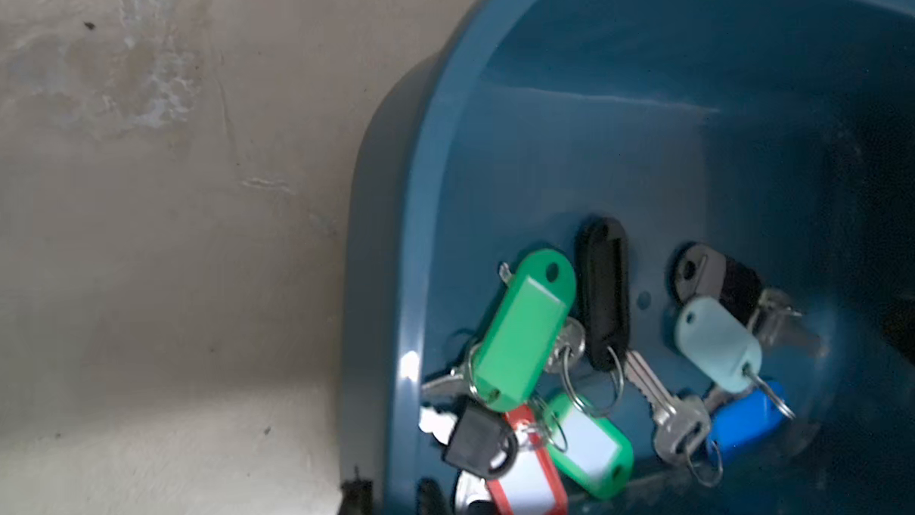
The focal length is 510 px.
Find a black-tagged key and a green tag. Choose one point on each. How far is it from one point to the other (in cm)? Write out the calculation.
Black-tagged key: pixel (604, 304), depth ~ 18.0 cm
Green tag: pixel (513, 352), depth ~ 16.3 cm
Difference in the image plane ~ 3.8 cm
Depth difference = 18.0 - 16.3 = 1.7 cm
Straight-line distance = sqrt(difference in the image plane**2 + depth difference**2) = sqrt(3.8**2 + 1.7**2) = 4.2 cm
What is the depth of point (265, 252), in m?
0.15
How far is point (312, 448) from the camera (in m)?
0.15
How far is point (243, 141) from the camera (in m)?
0.15
